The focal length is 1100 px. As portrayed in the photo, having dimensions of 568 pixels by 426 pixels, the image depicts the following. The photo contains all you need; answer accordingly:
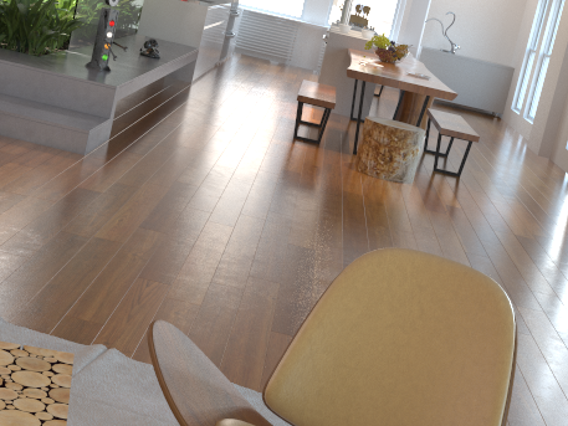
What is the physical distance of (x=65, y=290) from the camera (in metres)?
4.15

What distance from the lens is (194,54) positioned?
11035 millimetres

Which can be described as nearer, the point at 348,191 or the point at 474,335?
the point at 474,335

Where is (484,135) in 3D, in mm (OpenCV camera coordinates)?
(2303, -894, 12787)

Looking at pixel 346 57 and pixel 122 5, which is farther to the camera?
pixel 346 57

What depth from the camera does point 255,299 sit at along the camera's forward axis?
4.59 metres

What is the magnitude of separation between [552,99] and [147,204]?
23.7 ft

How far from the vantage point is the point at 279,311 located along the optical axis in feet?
14.8

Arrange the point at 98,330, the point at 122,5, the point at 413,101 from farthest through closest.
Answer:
the point at 413,101 → the point at 122,5 → the point at 98,330

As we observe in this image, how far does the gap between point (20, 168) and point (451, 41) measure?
10553 millimetres

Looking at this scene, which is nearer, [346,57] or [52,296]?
[52,296]

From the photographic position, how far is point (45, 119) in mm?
6601

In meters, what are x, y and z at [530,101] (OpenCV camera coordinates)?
(3.10, -1.41, 13.97)

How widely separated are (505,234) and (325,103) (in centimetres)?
229

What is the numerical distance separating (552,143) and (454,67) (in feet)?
11.8

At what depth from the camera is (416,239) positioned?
6.48 metres

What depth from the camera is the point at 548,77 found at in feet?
40.5

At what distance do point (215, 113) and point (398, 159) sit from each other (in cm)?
207

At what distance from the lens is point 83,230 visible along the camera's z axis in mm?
5003

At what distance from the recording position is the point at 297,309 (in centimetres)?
460

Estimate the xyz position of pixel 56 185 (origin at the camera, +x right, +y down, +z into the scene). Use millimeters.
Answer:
(-1184, -141, 5705)

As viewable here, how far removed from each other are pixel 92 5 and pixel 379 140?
269 centimetres

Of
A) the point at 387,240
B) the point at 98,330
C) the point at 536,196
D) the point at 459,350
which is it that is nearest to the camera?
the point at 459,350
